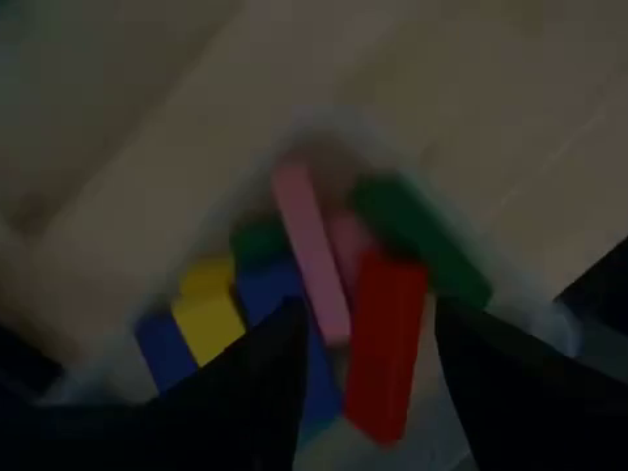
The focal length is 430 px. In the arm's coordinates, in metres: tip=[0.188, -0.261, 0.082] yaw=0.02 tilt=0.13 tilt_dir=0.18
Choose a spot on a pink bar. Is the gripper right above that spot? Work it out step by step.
Pink bar: at (306, 249)
Spot straight below the gripper: (342, 237)
Error right in the image ≈ -0.015 m
Error up in the image ≈ 0.000 m
Image right, in the arm's axes = (cos(yaw), sin(yaw)) = (cos(0.02), sin(0.02)) = (1.000, 0.020)
Image up, in the arm's axes = (-sin(yaw), cos(yaw)) = (-0.020, 1.000)
Move = error right × image right + error up × image up = -0.015 × (1.000, 0.020) + 0.000 × (-0.020, 1.000) = (-0.015, 0.000) m
Goal = tip + move = (0.188, -0.261) + (-0.015, 0.000) = (0.173, -0.261) m
Length of the move = √((-0.015)² + 0.000²) = 0.015 m
Lined up (within 0.02 m)? 0.015 < 0.02, so yes
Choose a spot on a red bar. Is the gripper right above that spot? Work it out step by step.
Red bar: at (381, 343)
Spot straight below the gripper: (342, 237)
Error right in the image ≈ 0.011 m
Error up in the image ≈ -0.035 m
Image right, in the arm's axes = (cos(yaw), sin(yaw)) = (cos(0.02), sin(0.02)) = (1.000, 0.020)
Image up, in the arm's axes = (-sin(yaw), cos(yaw)) = (-0.020, 1.000)
Move = error right × image right + error up × image up = 0.011 × (1.000, 0.020) + (-0.035) × (-0.020, 1.000) = (0.012, -0.035) m
Goal = tip + move = (0.188, -0.261) + (0.012, -0.035) = (0.200, -0.296) m
Length of the move = √(0.012² + (-0.035)²) = 0.037 m
Lined up (within 0.02 m)? 0.037 ≥ 0.02, so no
